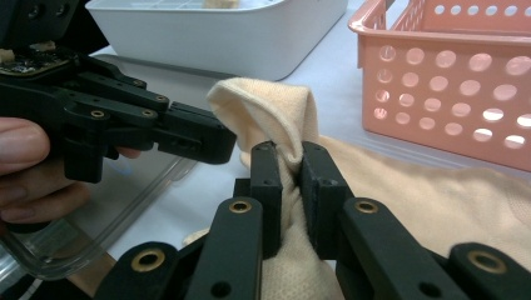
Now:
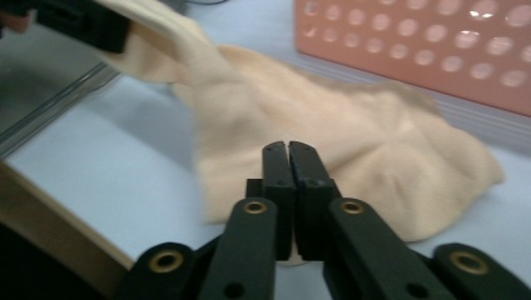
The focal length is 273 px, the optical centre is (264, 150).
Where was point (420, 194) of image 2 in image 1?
out of view
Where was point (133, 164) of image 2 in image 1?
hidden
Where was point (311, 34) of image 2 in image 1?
[381, 117]
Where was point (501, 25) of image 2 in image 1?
out of view
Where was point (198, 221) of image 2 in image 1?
out of view
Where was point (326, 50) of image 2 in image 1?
[398, 131]
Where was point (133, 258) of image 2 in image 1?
out of view
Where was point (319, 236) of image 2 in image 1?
on the gripper
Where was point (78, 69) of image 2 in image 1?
[161, 155]
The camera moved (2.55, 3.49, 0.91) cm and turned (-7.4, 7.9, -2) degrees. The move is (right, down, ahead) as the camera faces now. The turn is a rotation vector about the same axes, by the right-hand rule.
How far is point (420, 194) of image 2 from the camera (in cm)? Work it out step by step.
Match in image 1: out of view, so can't triangulate
Depth by eye ≈ 11.3 cm
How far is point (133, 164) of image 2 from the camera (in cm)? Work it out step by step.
Match in image 1: hidden, so can't triangulate
Depth by eye ≈ 15.5 cm
